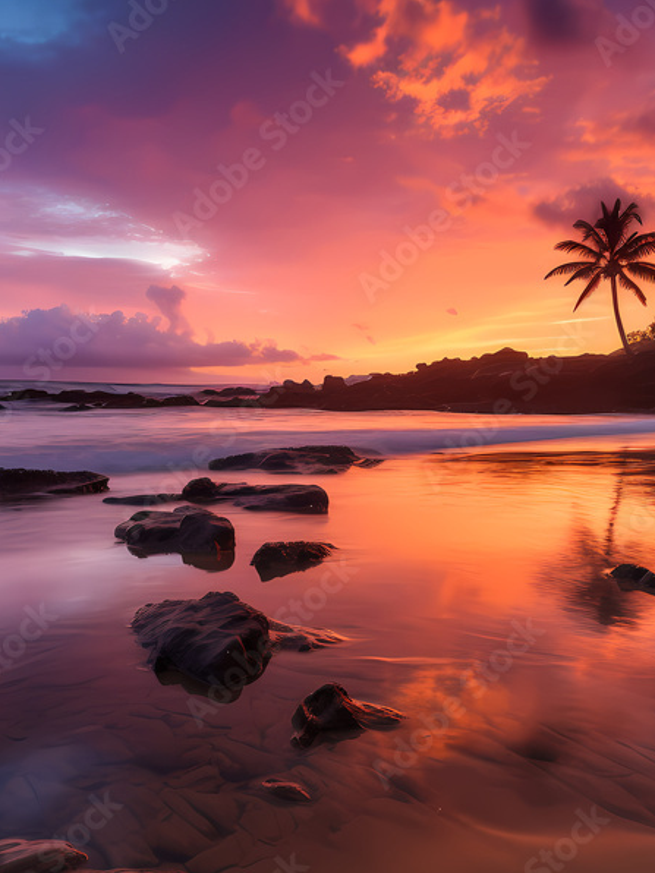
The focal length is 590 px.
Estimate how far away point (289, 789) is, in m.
1.729
